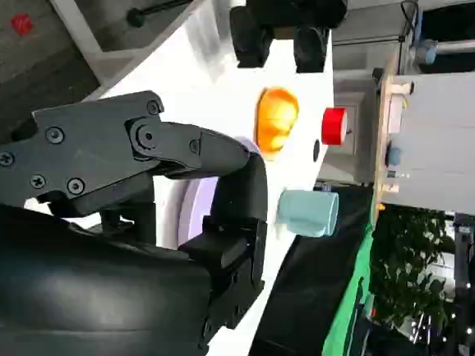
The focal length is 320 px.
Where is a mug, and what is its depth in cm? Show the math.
Position in the image: (309, 211)
Edge pixels: (305, 236), (308, 191)
Span in pixels = √((308 − 305)² + (236 − 191)²) = 45 px
True span ≈ 8.2 cm
Distance from the camera = focal length × true span / span in pixels = 320 × 8.2 / 45 = 58.3 cm
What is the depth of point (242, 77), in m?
0.399
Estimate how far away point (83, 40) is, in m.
1.002
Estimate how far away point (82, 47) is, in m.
1.014
